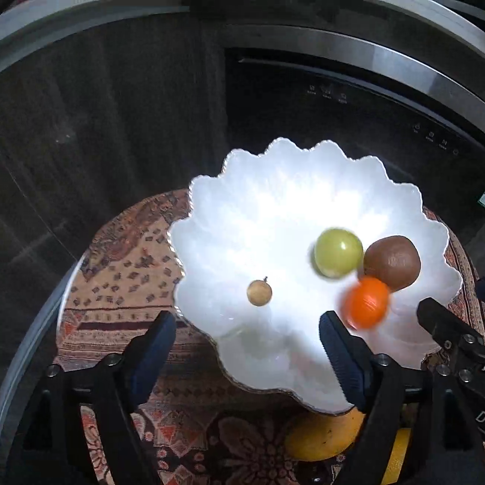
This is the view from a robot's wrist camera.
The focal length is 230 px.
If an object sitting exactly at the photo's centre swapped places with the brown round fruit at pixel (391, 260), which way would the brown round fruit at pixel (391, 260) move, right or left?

left

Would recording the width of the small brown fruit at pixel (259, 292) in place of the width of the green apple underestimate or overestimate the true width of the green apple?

underestimate

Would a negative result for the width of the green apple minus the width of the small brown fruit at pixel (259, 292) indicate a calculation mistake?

yes

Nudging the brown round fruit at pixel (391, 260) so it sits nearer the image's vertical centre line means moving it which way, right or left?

left

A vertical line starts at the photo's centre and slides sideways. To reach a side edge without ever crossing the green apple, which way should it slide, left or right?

left

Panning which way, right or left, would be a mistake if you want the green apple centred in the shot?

left

